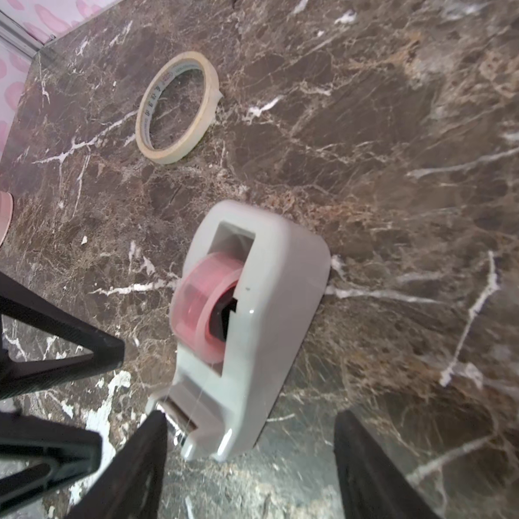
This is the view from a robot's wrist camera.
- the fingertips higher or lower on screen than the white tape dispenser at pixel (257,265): lower
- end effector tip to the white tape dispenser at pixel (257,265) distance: 5.5 cm
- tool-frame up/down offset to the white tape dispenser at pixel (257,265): 3.2 cm up
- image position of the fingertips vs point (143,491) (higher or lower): higher
